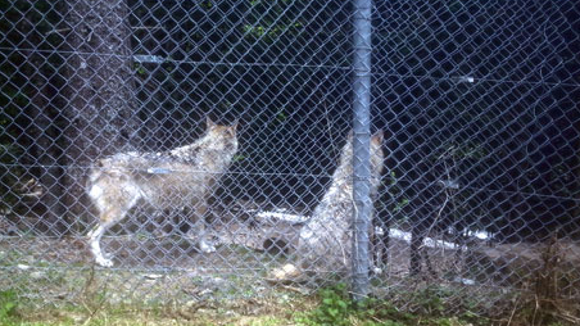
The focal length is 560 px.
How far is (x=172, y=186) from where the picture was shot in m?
4.97

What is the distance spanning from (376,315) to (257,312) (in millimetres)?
718

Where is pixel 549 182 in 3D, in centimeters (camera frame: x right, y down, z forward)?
(181, 14, 406)

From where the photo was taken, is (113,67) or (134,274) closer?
(134,274)

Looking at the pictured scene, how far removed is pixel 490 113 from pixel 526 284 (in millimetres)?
1153

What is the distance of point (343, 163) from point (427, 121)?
640 mm

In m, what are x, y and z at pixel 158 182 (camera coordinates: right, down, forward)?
(-1.15, 0.17, 4.83)

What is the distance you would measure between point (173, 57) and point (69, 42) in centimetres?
94

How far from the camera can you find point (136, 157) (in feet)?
15.0

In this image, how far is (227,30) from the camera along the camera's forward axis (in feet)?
12.2

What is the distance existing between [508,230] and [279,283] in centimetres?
176

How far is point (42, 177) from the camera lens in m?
4.31

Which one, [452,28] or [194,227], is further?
[194,227]

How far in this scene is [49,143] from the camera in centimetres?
460

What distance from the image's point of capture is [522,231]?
13.6 feet

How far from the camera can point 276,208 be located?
13.7 feet

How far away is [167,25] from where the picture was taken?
3784 millimetres

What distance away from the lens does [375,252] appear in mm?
3828

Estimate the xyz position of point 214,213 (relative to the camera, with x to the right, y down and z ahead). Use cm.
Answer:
(-64, 43, 470)

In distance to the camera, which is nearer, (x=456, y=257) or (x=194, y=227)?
(x=456, y=257)

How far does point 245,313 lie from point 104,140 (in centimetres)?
200
